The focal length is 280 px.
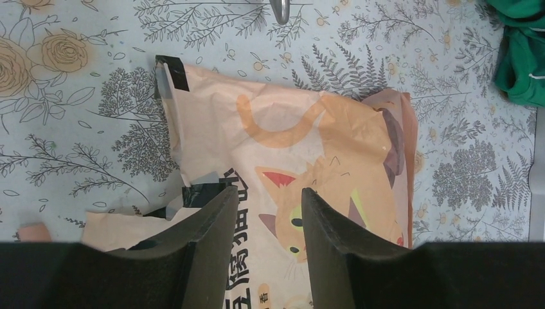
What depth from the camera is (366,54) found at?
0.31 meters

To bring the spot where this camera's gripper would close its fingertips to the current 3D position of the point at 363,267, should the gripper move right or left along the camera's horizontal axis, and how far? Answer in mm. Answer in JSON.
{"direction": "right", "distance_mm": 18}

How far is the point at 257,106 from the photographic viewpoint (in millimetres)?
219

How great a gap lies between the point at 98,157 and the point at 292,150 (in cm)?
14.7

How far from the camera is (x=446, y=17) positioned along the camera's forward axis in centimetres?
37.0

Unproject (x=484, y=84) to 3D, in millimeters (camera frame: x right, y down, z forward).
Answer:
(319, -111, 412)

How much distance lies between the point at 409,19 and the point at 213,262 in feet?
1.23

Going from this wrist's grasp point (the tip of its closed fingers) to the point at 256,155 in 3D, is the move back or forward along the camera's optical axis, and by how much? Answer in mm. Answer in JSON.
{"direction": "forward", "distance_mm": 65}

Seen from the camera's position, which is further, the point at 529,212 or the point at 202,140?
the point at 529,212

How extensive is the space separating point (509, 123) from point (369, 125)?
0.36 meters

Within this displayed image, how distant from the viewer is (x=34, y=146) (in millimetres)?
186

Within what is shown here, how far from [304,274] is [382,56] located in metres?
0.26

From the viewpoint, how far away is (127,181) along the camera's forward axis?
0.21 metres

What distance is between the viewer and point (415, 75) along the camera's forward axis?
0.35 metres

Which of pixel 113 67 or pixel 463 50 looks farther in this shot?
pixel 463 50

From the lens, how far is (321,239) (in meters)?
0.09

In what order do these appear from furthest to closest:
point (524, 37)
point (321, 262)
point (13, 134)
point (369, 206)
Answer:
1. point (524, 37)
2. point (369, 206)
3. point (13, 134)
4. point (321, 262)

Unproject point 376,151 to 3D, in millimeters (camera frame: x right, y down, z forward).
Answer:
(91, -5, 244)

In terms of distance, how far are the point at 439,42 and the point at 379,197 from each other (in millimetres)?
257

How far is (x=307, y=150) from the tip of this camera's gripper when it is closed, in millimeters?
85

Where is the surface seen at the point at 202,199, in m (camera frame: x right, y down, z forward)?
(-0.051, 0.030, 0.195)

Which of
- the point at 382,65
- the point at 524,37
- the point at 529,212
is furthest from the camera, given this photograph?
the point at 529,212

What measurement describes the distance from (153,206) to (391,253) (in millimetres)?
199

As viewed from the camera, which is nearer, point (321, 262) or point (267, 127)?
point (321, 262)

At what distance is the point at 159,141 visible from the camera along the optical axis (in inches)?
8.67

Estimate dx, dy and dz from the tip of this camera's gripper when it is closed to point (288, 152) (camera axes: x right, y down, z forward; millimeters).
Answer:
(14, -23, 73)

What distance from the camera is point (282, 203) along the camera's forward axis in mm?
225
